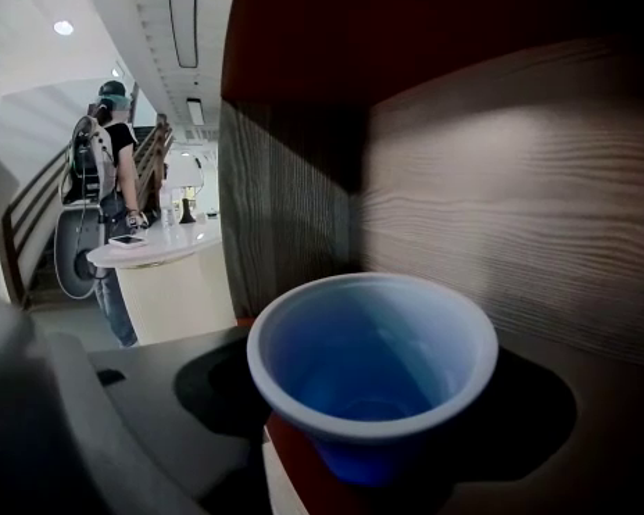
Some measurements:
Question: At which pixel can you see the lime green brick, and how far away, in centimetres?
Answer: can't see any lime green brick

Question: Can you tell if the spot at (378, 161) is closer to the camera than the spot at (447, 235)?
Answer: no

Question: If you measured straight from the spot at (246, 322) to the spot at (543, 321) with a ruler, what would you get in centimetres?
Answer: ~22.9cm

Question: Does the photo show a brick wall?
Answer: no

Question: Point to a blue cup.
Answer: (371, 364)

